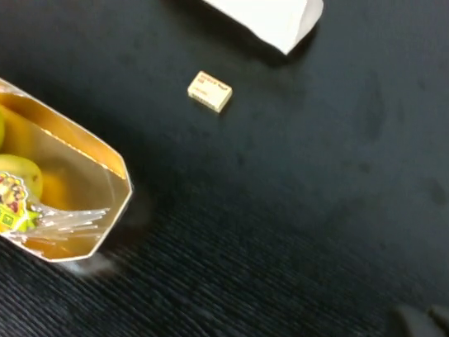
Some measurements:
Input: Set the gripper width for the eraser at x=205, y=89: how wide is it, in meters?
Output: The eraser at x=205, y=89 measures 0.024 meters across.
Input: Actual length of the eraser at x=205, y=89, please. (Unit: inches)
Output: Judging from the image, the eraser at x=205, y=89 is about 1.4 inches long.
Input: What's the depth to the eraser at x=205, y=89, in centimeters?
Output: Along the camera's viewing axis, the eraser at x=205, y=89 is 41.9 centimeters out.
